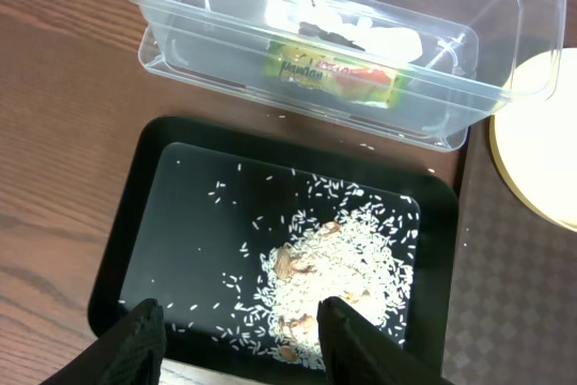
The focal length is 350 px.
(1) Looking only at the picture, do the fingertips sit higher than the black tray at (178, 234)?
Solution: No.
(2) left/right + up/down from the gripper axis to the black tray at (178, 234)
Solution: Left: 5.2cm and down: 9.8cm.
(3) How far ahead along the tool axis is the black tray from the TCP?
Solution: 19.2cm.
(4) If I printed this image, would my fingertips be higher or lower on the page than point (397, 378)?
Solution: Higher.
